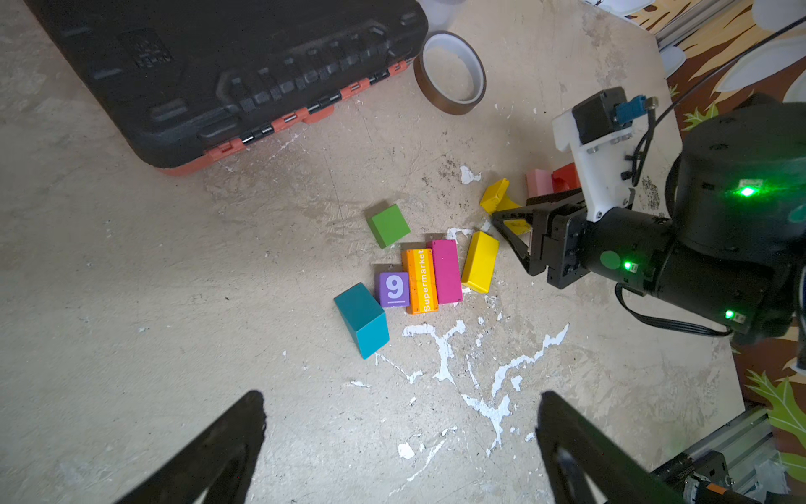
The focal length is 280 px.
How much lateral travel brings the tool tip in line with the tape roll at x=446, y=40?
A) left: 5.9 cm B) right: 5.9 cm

B

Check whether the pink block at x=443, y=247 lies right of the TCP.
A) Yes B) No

A

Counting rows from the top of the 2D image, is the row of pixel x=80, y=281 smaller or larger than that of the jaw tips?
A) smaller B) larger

A

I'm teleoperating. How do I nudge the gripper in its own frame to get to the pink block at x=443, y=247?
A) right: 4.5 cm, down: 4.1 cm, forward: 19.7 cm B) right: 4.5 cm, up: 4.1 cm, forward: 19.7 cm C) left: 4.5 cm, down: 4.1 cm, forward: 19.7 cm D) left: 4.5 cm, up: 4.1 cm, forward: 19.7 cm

A

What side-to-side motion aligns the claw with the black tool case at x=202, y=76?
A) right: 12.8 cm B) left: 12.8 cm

B

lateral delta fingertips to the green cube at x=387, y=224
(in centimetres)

Left: 1.0 cm

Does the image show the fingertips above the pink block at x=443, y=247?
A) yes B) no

B

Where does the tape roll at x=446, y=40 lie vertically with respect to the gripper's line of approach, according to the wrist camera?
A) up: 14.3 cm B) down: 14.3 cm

A

